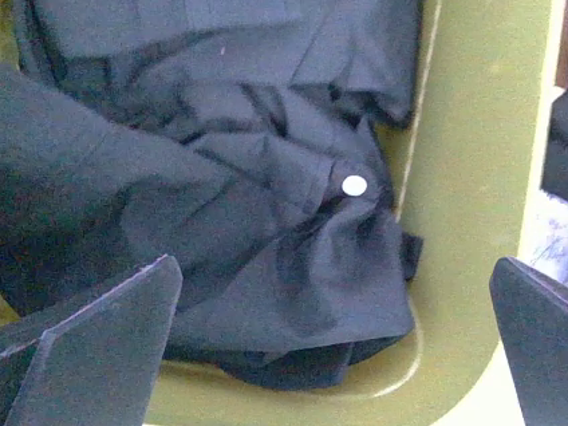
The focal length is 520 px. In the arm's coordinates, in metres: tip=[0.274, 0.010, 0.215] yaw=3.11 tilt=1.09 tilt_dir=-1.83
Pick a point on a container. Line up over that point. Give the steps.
Container: pixel (466, 165)
Spot straight below the gripper: (252, 274)
Error right in the image: about 0.110 m
Error up in the image: about 0.058 m
Image right, in the arm's axes = (cos(yaw), sin(yaw)) = (cos(3.11), sin(3.11)) = (-1.000, 0.032)
Image up, in the arm's axes = (-sin(yaw), cos(yaw)) = (-0.032, -1.000)
Move = error right * image right + error up * image up = 0.110 * (-1.000, 0.032) + 0.058 * (-0.032, -1.000) = (-0.112, -0.054) m
Goal = tip + move = (0.274, 0.010) + (-0.112, -0.054) = (0.162, -0.044) m
Length of the move = sqrt((-0.112)^2 + (-0.054)^2) = 0.124 m
Lined up to begin with (within 0.02 m)? 0.124 >= 0.02, so no
